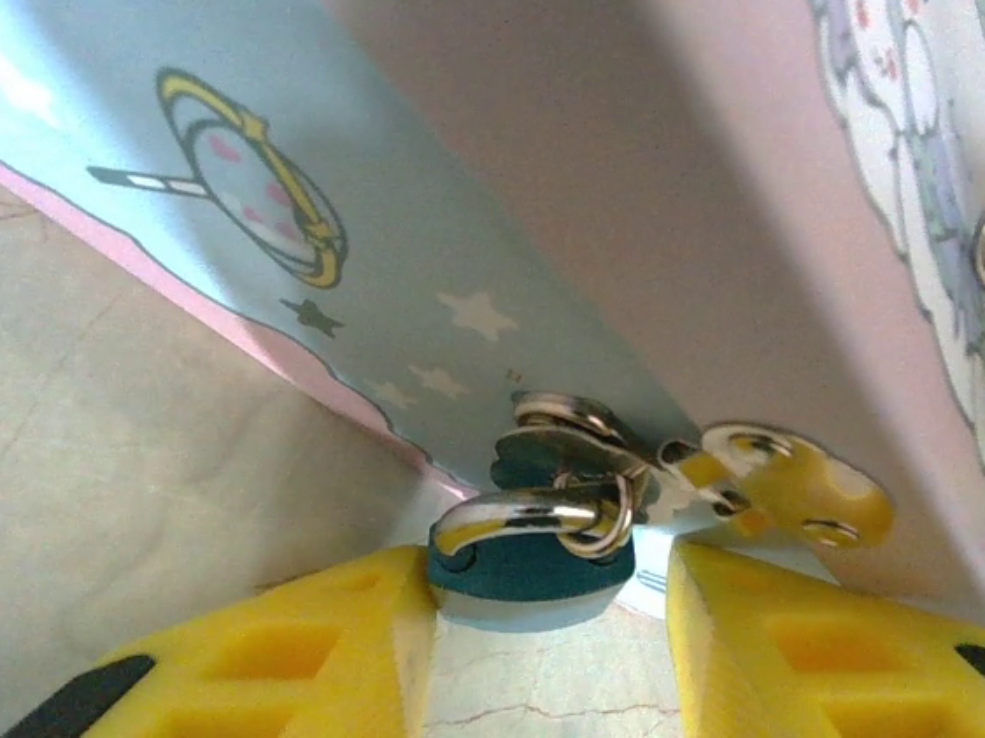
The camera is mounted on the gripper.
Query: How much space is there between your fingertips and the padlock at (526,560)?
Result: Approximately 0.6 in.
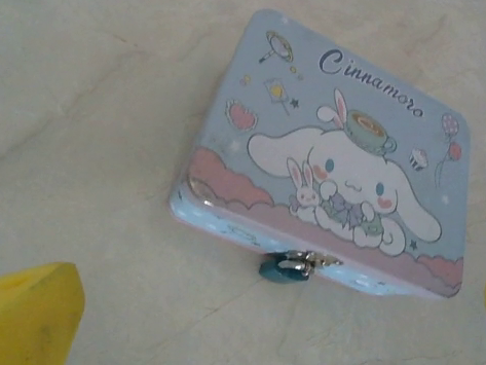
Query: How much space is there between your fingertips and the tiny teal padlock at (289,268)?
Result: Approximately 6.3 in.
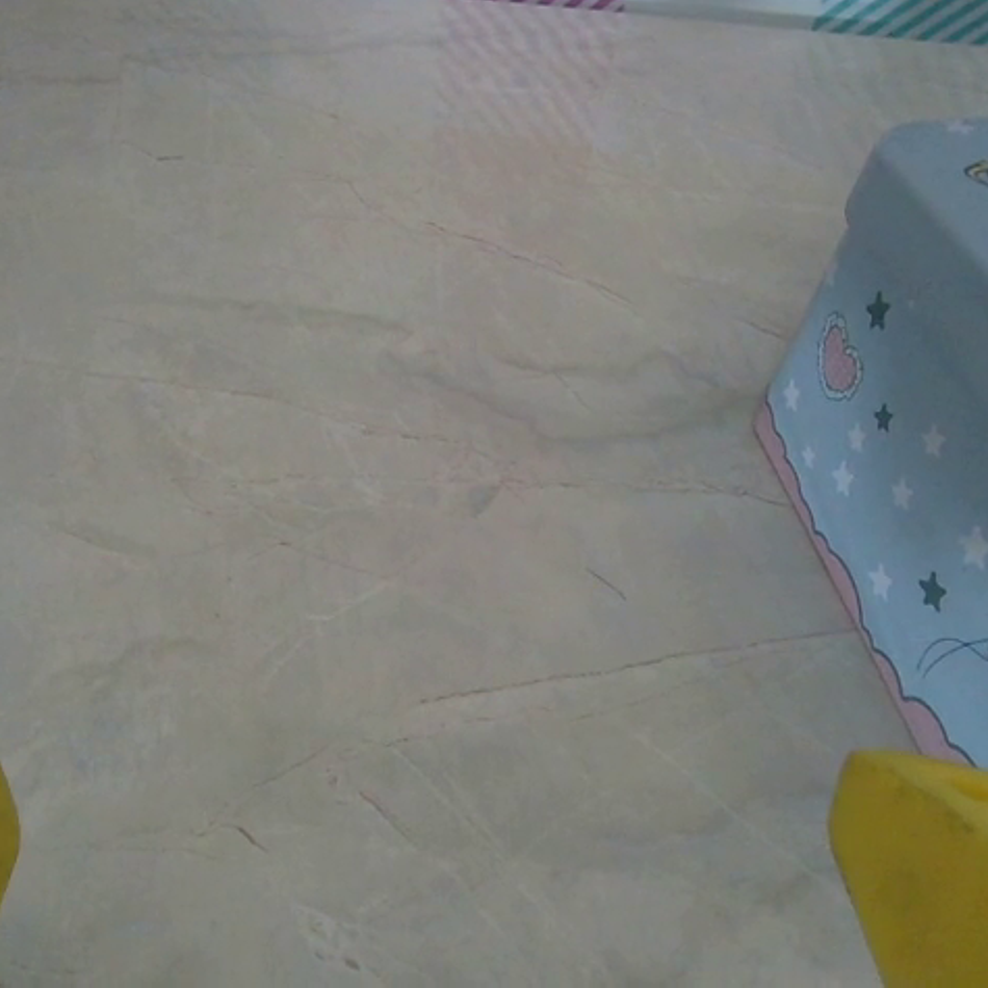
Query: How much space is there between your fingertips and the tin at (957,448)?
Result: Approximately 4.4 in.
